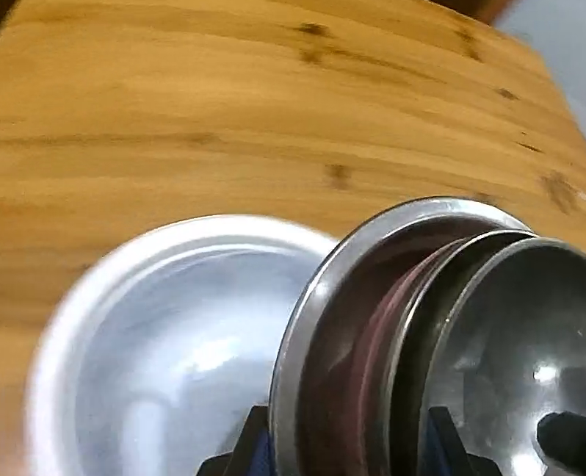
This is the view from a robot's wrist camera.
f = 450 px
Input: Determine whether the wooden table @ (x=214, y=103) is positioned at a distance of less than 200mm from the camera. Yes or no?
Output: no
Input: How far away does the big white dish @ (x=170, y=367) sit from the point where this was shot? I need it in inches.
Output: 8.6in
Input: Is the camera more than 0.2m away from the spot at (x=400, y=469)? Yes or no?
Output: no
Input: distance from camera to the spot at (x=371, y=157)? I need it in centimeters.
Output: 34.1cm
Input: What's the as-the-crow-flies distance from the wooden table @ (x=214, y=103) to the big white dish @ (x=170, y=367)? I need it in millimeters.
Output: 194mm
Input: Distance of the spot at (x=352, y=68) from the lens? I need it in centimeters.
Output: 39.3cm
